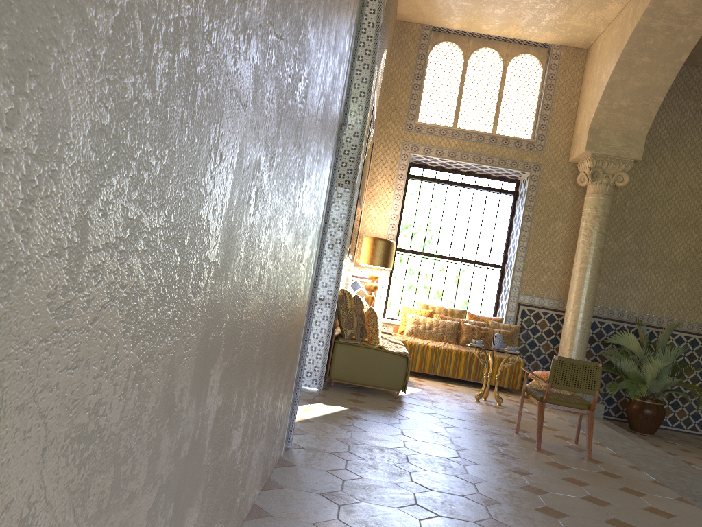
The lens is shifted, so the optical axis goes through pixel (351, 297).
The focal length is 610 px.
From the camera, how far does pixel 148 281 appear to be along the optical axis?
5.18ft

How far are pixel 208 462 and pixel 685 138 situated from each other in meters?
14.7

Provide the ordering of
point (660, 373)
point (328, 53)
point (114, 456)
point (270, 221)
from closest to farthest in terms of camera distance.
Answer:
point (114, 456) → point (270, 221) → point (328, 53) → point (660, 373)

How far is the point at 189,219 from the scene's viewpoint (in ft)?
5.98

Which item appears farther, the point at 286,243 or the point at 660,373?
the point at 660,373

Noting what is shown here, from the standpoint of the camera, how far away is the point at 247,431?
3.46 metres

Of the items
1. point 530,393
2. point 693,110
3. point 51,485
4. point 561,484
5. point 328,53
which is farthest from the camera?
point 693,110

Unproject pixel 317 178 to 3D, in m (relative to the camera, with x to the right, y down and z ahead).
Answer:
(-0.26, -0.91, 4.67)

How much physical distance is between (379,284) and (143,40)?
42.5ft

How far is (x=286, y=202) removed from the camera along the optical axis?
347cm

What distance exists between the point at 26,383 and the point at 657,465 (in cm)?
852

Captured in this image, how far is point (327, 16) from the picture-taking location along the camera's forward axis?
3.82 meters

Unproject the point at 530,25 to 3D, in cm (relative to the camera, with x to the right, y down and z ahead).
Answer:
(395, -597, 1336)

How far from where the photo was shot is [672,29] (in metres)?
11.1

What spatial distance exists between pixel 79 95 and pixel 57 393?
0.57 metres

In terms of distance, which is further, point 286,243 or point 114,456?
point 286,243

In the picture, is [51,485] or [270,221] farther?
[270,221]

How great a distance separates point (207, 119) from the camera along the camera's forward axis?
1.83 m

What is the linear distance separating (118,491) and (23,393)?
0.64 m

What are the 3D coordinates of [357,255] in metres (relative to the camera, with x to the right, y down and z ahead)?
(0.15, -0.98, 14.25)

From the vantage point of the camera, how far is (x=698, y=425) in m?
14.0

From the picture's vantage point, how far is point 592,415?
7.86 meters

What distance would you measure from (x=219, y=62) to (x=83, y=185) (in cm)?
86
